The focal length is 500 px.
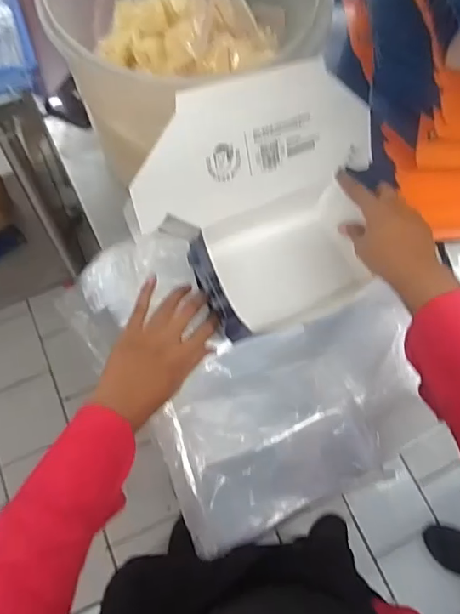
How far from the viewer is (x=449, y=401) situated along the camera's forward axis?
0.436 meters

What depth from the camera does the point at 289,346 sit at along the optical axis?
0.592 metres

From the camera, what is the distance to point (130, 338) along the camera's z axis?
487 millimetres

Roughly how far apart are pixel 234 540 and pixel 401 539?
917mm

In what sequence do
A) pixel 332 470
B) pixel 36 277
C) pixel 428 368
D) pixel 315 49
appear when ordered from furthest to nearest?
1. pixel 36 277
2. pixel 332 470
3. pixel 315 49
4. pixel 428 368

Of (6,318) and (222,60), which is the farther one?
(6,318)

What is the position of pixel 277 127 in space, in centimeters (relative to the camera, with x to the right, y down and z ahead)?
(4.7, -17.6, 48.5)

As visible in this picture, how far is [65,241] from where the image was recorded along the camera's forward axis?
1.146 metres

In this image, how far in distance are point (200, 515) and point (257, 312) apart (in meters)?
0.221

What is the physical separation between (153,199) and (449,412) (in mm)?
320

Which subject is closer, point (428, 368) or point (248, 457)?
point (428, 368)

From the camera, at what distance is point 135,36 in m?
0.618

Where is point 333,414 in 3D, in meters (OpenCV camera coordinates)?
(0.112, 0.116, 0.545)

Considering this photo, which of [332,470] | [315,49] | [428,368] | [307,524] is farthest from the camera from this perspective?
[307,524]

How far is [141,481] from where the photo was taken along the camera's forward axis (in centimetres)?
128.8

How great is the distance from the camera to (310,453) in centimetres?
55.5

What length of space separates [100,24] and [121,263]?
31.1 cm

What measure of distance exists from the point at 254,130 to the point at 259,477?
35.7 centimetres

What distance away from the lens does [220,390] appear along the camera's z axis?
569 millimetres

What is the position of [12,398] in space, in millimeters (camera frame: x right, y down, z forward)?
(-591, 247, 1344)

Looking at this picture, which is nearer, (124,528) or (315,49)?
(315,49)

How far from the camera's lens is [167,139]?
0.434 m

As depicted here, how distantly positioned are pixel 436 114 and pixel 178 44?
327 mm
